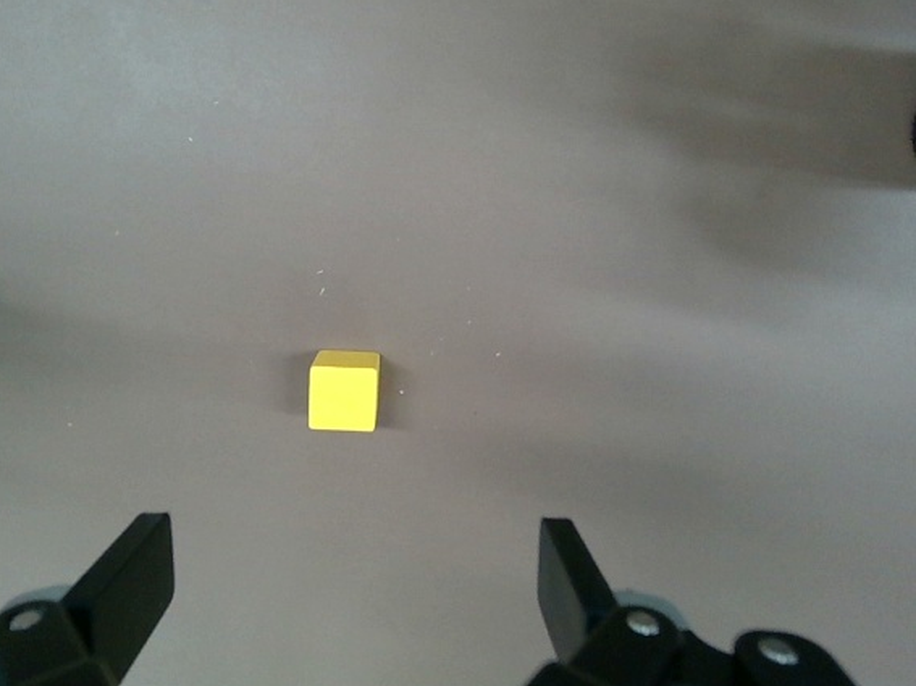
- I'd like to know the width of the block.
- About 5.0 cm
